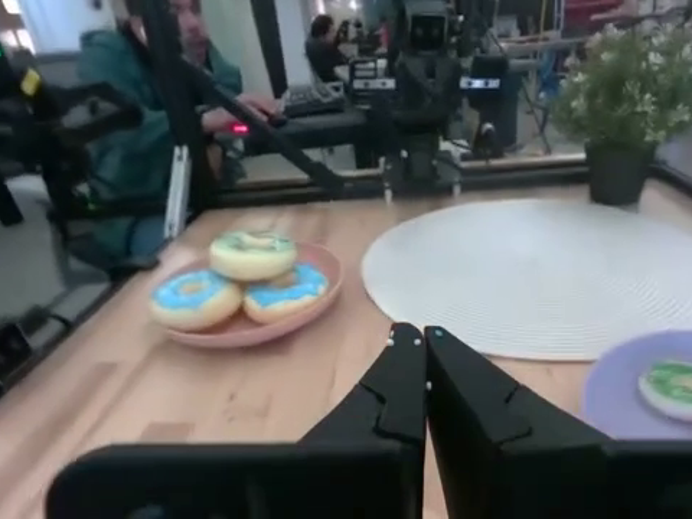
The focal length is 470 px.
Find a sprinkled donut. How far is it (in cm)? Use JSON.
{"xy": [195, 300], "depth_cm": 40.7}
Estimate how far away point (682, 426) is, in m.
0.280
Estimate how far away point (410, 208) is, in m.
0.700
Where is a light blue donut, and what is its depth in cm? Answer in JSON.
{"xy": [268, 294], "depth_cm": 42.7}
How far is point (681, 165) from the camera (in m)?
0.732
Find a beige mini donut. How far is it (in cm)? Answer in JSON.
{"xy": [253, 257], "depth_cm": 42.4}
